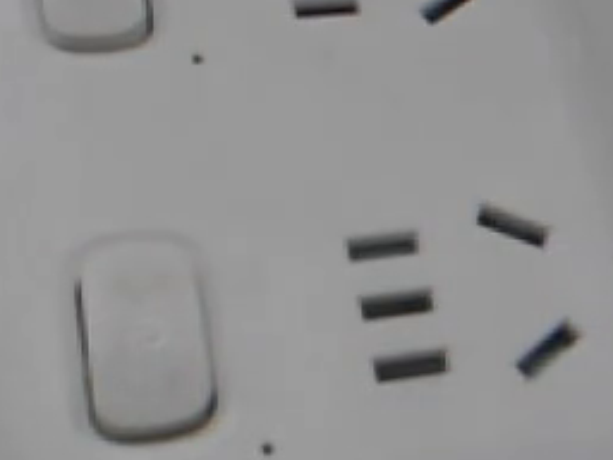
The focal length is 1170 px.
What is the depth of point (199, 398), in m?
0.108
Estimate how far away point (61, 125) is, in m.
0.118
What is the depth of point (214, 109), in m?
0.122
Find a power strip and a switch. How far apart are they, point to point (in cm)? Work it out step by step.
Power strip: pixel (338, 413), depth ≈ 11.0 cm
Switch: pixel (142, 305), depth ≈ 11.1 cm
Offset in the image plane ≈ 2.1 cm
Depth offset = 11.1 − 11.0 = 0.1 cm
Straight-line distance = √(offset in the image plane² + depth offset²) = √(2.1² + 0.1²) = 2.1 cm
